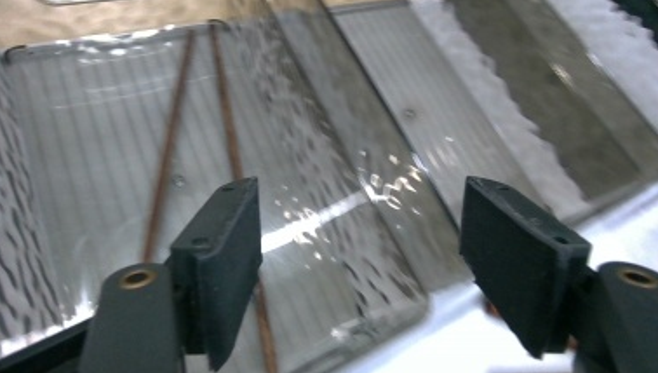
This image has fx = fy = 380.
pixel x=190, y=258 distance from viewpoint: 0.07 meters
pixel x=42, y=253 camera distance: 0.20 meters
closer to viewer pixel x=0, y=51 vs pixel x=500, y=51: pixel x=0, y=51
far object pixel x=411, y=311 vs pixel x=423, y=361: pixel x=423, y=361
